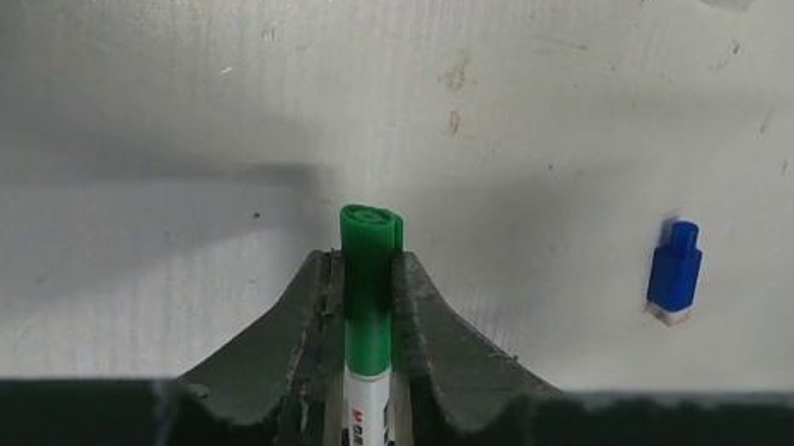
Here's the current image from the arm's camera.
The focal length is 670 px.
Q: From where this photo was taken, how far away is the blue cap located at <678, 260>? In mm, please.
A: 239 mm.
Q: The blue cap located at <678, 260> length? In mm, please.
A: 34 mm.
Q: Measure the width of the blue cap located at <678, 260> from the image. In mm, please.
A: 16 mm.
